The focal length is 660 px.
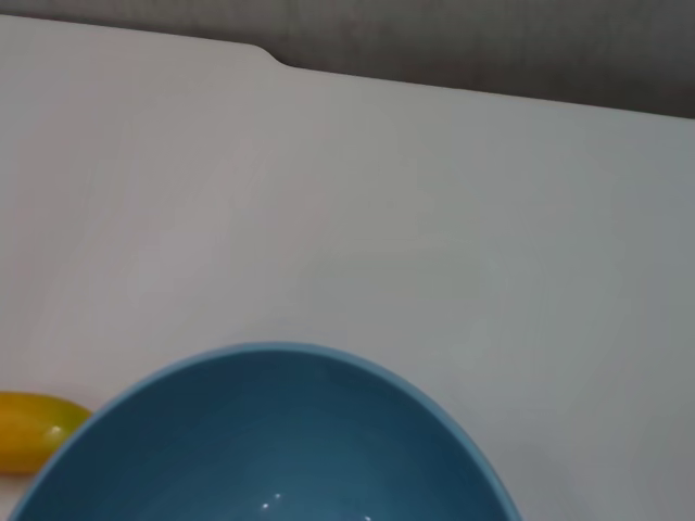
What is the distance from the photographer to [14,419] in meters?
0.316

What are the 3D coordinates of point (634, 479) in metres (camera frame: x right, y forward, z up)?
(0.120, 0.286, -0.094)

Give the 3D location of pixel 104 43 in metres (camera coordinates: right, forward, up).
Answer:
(-0.242, 0.642, 0.211)

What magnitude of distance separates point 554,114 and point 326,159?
6.47 inches

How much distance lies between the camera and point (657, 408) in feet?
1.005

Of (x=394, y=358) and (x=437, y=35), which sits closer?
(x=394, y=358)

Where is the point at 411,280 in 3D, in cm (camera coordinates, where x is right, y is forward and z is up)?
(3.2, 37.9, -1.1)

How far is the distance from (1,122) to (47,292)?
232 mm

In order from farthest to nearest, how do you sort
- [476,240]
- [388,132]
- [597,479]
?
[388,132] > [476,240] > [597,479]

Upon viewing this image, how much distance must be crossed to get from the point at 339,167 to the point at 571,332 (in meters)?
0.201

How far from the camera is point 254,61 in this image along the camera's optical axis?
583mm

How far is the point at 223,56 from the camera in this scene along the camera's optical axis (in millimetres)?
595

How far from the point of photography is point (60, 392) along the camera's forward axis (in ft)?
1.178

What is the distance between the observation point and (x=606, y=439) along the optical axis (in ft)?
0.980

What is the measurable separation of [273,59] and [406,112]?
0.155 metres

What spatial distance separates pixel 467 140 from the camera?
46.3 cm

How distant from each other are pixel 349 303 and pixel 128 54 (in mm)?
391

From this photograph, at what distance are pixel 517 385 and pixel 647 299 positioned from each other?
0.090m

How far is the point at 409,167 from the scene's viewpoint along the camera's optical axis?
0.451 m

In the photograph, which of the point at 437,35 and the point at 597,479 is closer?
the point at 597,479

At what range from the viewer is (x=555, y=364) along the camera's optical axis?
328mm

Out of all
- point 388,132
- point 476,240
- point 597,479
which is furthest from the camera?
point 388,132

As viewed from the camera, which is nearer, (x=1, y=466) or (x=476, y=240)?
(x=1, y=466)
